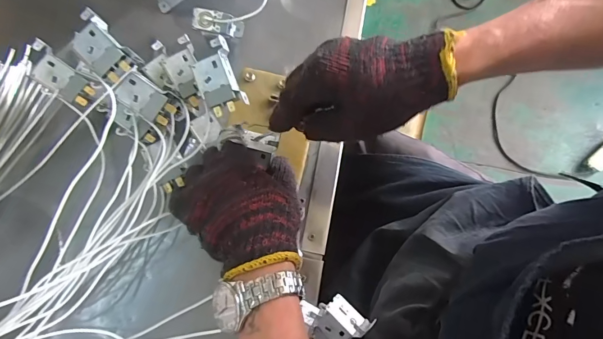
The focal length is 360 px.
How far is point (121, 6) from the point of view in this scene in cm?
49.6

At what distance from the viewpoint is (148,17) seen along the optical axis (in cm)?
48.6

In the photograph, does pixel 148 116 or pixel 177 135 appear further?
pixel 177 135

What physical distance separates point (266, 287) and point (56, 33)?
47.1 centimetres

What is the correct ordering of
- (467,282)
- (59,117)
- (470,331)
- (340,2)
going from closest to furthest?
(470,331)
(467,282)
(59,117)
(340,2)

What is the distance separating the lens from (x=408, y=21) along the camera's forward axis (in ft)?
4.732

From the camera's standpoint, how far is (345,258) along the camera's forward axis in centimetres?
54.1

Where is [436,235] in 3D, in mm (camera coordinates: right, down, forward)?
(146, 72, 390)

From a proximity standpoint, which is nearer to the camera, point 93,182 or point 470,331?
point 470,331

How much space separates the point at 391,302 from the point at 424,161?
212 millimetres

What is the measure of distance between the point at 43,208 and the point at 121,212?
0.107 m

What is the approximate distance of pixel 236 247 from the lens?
28.1 centimetres

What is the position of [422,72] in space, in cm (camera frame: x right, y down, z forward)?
(8.7, -7.0, 25.9)

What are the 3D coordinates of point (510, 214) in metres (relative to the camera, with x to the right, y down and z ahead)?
(0.225, 0.049, 0.386)

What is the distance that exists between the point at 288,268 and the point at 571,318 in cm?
18.0

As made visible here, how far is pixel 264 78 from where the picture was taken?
0.437 meters

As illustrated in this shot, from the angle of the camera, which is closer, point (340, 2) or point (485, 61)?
point (485, 61)

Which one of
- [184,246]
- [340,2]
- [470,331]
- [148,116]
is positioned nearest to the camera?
[470,331]

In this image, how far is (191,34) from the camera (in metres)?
0.477

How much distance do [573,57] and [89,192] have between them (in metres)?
0.468

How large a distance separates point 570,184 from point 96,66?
4.446ft

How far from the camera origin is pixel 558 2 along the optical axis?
26.1 centimetres

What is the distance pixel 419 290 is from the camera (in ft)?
1.171
